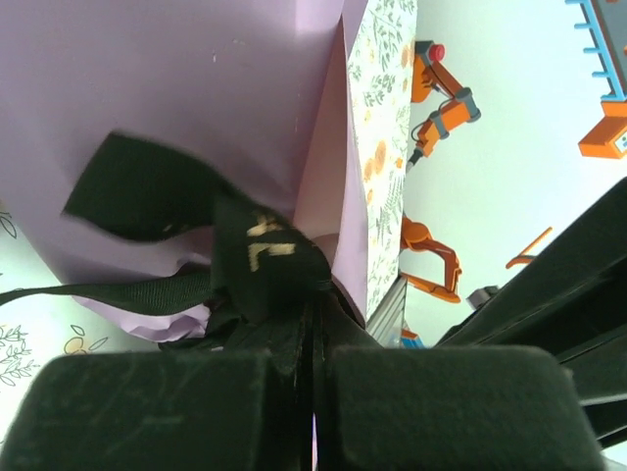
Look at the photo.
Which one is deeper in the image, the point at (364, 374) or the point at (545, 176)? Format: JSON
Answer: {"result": "point at (545, 176)"}
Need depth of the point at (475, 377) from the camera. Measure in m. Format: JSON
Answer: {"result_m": 0.032}
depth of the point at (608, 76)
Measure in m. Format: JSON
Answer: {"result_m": 0.512}
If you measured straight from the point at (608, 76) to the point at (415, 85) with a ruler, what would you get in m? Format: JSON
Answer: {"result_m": 0.259}
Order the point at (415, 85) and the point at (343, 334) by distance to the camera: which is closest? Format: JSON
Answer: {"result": "point at (343, 334)"}
